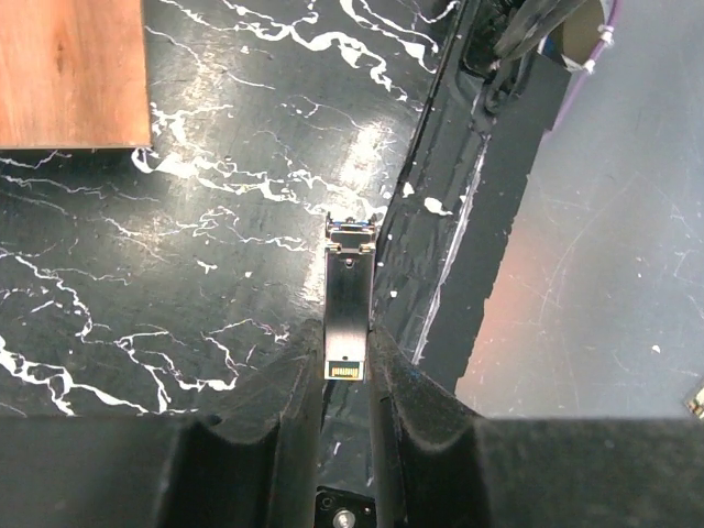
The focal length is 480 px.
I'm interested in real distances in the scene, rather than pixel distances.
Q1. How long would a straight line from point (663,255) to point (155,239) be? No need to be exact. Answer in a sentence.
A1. The vector from point (663,255) to point (155,239) has a length of 52 cm.

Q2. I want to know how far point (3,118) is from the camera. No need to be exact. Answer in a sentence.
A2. Along the camera's viewing axis, point (3,118) is 34 cm out.

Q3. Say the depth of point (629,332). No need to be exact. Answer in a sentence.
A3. Point (629,332) lies at roughly 51 cm from the camera.

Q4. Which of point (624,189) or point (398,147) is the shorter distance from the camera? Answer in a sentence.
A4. The nearer to the camera, of point (624,189) and point (398,147), is point (398,147).

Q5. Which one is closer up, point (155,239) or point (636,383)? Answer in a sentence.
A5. Between point (155,239) and point (636,383), the one more in the foreground is point (155,239).

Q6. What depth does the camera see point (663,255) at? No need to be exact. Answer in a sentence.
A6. The camera is separated from point (663,255) by 52 cm.

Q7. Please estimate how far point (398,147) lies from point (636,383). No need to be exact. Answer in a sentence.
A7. The distance from point (398,147) to point (636,383) is 37 cm.

